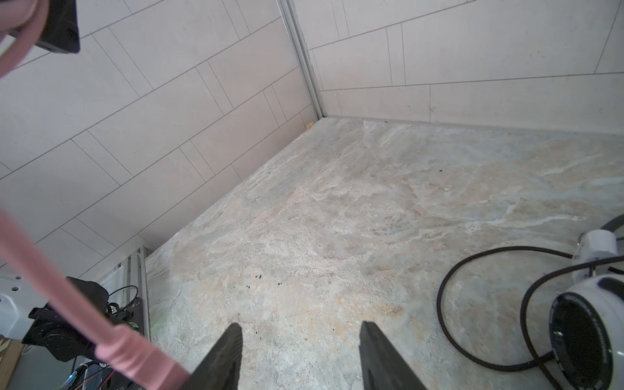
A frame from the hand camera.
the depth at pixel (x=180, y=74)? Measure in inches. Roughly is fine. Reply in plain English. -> The camera is separated from pixel (x=180, y=74) by 23 inches.
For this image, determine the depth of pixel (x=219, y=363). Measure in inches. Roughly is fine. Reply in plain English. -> From the viewpoint of this photo, pixel (x=219, y=363) is 3 inches away.
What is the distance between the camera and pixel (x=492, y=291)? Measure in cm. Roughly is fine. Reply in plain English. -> The estimated depth of pixel (x=492, y=291) from the camera is 25 centimeters.
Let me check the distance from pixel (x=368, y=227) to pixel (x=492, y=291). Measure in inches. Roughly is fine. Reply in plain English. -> Going straight from pixel (x=368, y=227) to pixel (x=492, y=291) covers 7 inches.
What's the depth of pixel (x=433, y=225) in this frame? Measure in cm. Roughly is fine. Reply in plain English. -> The distance between the lens and pixel (x=433, y=225) is 34 centimeters.
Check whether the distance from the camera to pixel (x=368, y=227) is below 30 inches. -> Yes
